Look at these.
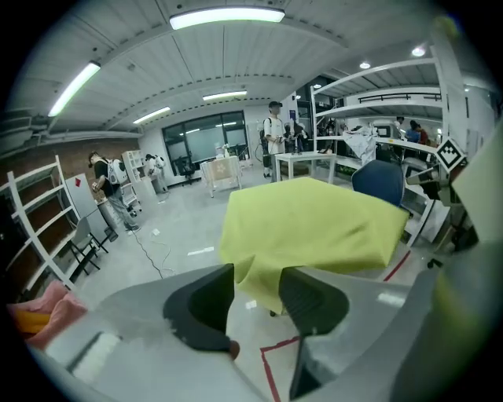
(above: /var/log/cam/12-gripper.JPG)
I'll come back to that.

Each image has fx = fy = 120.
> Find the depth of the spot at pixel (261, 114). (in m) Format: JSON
{"answer_m": 4.01}
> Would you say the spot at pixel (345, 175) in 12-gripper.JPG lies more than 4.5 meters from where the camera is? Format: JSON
{"answer": false}
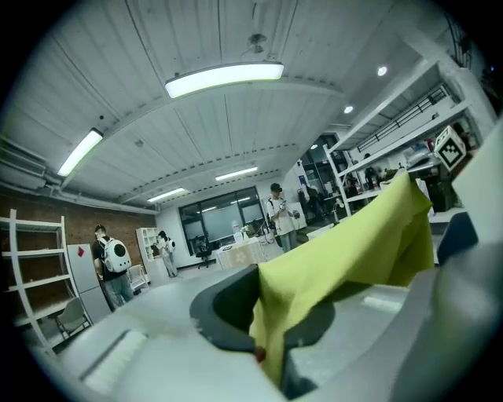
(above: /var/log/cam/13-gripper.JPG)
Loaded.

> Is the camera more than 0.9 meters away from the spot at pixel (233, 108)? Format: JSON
{"answer": true}
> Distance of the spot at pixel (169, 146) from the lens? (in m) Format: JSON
{"answer_m": 1.73}
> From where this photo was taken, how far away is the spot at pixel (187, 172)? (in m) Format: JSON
{"answer_m": 2.67}
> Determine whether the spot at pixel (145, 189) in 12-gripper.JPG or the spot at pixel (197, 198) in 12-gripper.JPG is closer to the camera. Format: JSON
{"answer": "spot at pixel (197, 198) in 12-gripper.JPG"}
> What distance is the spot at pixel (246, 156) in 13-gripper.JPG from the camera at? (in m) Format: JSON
{"answer_m": 2.87}
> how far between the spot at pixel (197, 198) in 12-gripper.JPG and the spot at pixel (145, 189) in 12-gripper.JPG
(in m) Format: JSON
{"answer_m": 2.40}
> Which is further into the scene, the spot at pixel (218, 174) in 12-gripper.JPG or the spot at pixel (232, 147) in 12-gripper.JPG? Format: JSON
{"answer": "spot at pixel (232, 147) in 12-gripper.JPG"}
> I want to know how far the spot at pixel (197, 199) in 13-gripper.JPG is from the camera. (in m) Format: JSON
{"answer_m": 4.22}
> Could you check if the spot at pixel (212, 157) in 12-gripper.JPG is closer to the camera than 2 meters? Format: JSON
{"answer": false}
